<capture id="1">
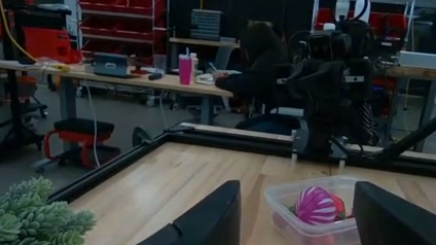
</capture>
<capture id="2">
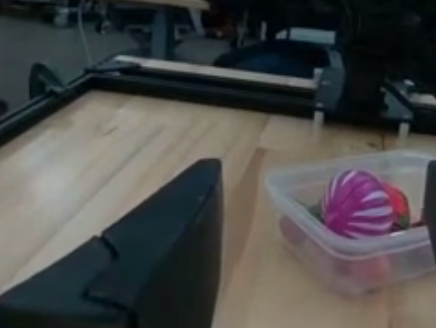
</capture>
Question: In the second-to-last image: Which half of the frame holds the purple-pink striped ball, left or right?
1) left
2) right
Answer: 2) right

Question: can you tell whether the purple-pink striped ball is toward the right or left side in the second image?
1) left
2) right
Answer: 2) right

